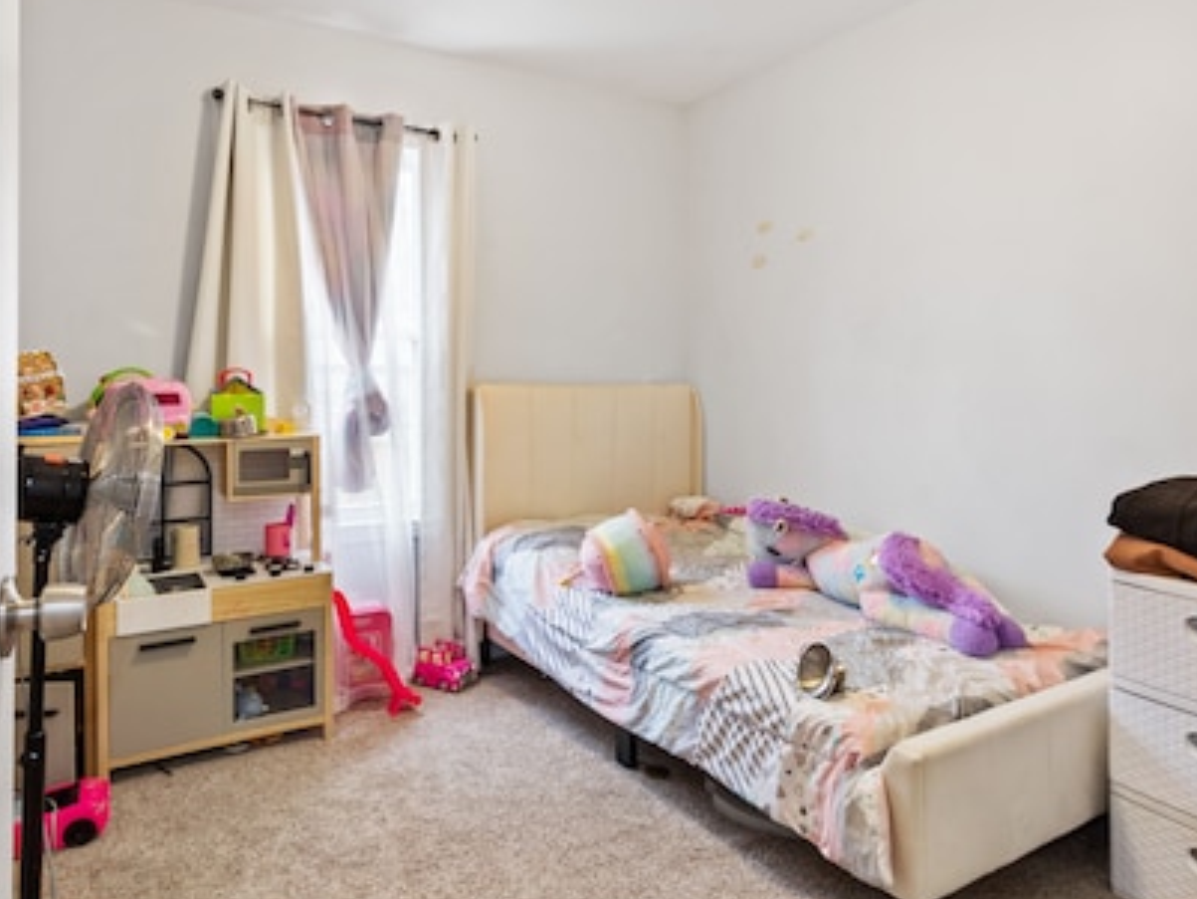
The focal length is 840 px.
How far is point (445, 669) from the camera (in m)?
3.47
